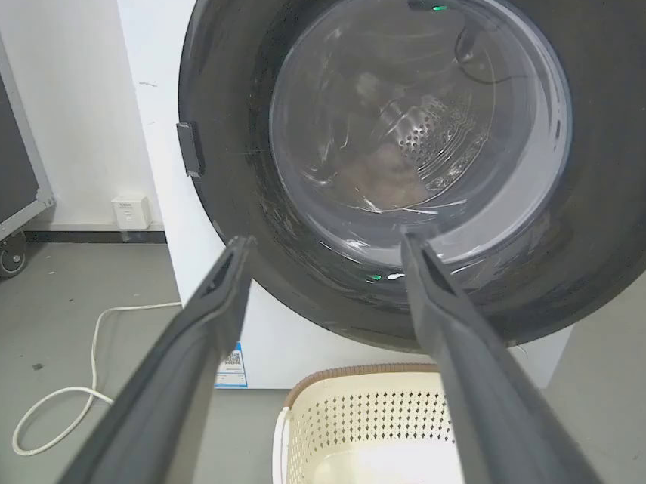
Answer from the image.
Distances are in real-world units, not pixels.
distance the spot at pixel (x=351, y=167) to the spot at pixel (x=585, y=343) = 27 inches.
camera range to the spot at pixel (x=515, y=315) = 16 inches.
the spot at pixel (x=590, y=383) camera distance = 27 inches.
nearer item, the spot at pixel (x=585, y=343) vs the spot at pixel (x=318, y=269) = The spot at pixel (x=318, y=269).
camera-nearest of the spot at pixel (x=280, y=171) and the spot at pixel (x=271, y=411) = The spot at pixel (x=280, y=171).
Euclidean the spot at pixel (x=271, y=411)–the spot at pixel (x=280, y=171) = 17 inches.
